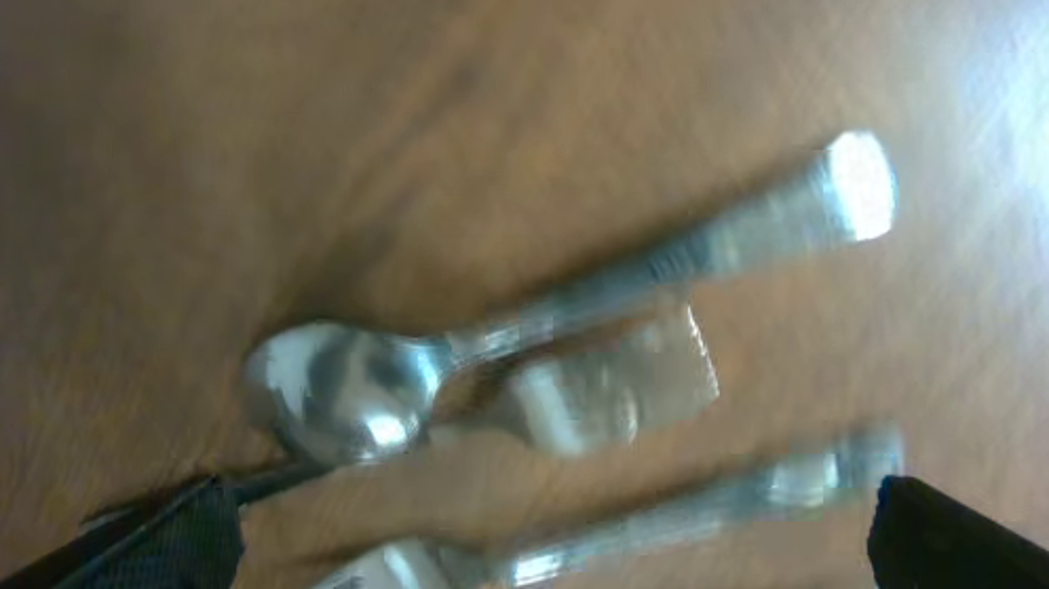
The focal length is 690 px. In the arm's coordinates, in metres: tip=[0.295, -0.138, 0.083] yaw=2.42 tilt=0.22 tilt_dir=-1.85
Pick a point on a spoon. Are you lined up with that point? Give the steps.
Spoon: pixel (334, 389)
Spot straight below the gripper: (581, 306)
Gap right in the picture: about -0.071 m
Gap up in the picture: about -0.028 m
Picture right, in the arm's axes = (cos(yaw), sin(yaw)) = (cos(2.42), sin(2.42)) = (-0.751, 0.661)
Picture up, in the arm's axes = (-sin(yaw), cos(yaw)) = (-0.661, -0.751)
Move = gap right * picture right + gap up * picture up = -0.071 * (-0.751, 0.661) + (-0.028) * (-0.661, -0.751) = (0.072, -0.026) m
Target = tip + move = (0.295, -0.138) + (0.072, -0.026) = (0.367, -0.164) m
Distance to move = sqrt(0.072^2 + (-0.026)^2) = 0.077 m
Lined up (within 0.02 m)? 0.077 >= 0.02, so no
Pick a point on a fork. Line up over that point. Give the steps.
Fork: pixel (575, 554)
Spot straight below the gripper: (581, 306)
Gap right in the picture: about 0.000 m
Gap up in the picture: about -0.077 m
Picture right, in the arm's axes = (cos(yaw), sin(yaw)) = (cos(2.42), sin(2.42)) = (-0.751, 0.661)
Picture up, in the arm's axes = (-sin(yaw), cos(yaw)) = (-0.661, -0.751)
Move = gap right * picture right + gap up * picture up = 0.000 * (-0.751, 0.661) + (-0.077) * (-0.661, -0.751) = (0.051, 0.058) m
Target = tip + move = (0.295, -0.138) + (0.051, 0.058) = (0.346, -0.080) m
Distance to move = sqrt(0.051^2 + 0.058^2) = 0.077 m
Lined up before the move (within 0.02 m)? 0.077 >= 0.02, so no
